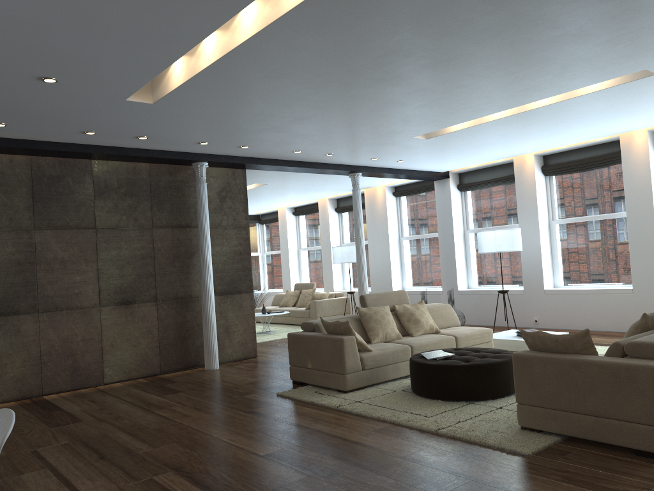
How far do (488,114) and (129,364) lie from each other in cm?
554

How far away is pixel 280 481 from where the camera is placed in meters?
3.57

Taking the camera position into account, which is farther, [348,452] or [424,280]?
[424,280]

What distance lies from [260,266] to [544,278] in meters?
9.38

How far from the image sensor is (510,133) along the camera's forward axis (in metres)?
7.89

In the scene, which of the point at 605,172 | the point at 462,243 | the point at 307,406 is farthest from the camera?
the point at 462,243

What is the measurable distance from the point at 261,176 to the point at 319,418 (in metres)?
5.90

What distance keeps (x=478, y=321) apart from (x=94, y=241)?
698 centimetres

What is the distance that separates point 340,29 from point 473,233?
7799 millimetres

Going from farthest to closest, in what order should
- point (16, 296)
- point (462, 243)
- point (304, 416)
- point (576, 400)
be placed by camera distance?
point (462, 243)
point (16, 296)
point (304, 416)
point (576, 400)

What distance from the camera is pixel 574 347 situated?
399 centimetres

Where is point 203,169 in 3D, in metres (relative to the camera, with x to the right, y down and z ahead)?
(-1.74, -1.07, 7.98)

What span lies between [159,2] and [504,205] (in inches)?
333

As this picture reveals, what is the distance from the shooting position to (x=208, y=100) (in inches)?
215

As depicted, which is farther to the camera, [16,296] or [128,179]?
[128,179]

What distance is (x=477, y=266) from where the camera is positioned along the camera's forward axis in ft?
36.5

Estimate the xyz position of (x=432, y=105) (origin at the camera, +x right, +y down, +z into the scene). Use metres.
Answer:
(1.15, -1.53, 6.17)

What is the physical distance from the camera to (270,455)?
407 centimetres

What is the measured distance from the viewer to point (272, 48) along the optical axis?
14.0ft

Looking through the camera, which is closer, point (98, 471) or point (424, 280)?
point (98, 471)

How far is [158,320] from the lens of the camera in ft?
25.4

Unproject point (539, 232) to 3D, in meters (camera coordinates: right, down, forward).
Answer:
(3.64, -0.22, 9.72)

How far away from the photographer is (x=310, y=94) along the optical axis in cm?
551
